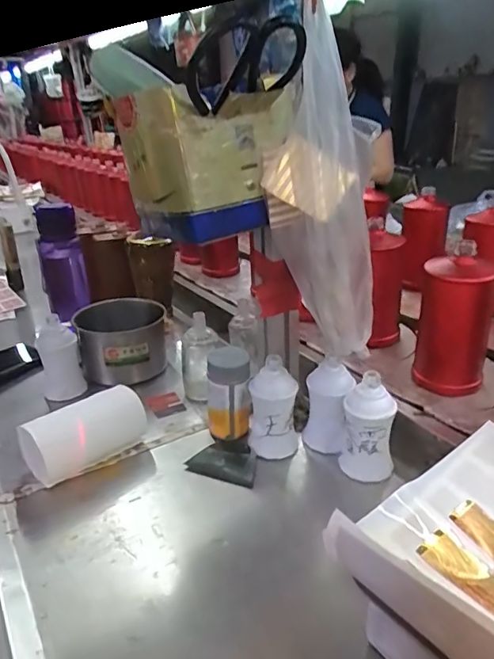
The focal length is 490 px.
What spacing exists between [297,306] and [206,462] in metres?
0.218

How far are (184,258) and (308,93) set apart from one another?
30.41 inches

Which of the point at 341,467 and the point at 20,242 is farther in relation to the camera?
the point at 20,242

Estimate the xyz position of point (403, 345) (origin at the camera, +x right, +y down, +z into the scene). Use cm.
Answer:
(24.5, 2.5, 77.6)

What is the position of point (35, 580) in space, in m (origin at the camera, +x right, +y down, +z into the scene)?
(-0.185, 0.219, 0.433)

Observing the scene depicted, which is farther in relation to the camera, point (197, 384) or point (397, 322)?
point (397, 322)

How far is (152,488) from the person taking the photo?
0.544 m

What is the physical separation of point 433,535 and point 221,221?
1.078 ft

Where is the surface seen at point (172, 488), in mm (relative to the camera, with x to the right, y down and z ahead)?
(-81, 172, 537)

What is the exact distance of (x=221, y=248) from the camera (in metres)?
1.160

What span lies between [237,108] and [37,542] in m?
0.449

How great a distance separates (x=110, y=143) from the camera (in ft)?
7.442

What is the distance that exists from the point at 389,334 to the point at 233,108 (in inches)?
17.93

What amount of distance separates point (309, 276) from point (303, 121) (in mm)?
155

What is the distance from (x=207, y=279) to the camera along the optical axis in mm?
1097

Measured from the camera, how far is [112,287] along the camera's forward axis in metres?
1.041

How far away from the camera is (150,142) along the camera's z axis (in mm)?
457

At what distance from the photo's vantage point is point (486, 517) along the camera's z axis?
41.7 centimetres

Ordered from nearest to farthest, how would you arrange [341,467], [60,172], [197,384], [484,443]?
1. [484,443]
2. [341,467]
3. [197,384]
4. [60,172]

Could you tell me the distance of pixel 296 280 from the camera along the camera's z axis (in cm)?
57.4

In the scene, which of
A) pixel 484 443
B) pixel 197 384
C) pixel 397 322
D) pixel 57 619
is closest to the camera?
pixel 57 619

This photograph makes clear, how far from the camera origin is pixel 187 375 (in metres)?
0.719

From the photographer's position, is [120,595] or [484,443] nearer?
[120,595]
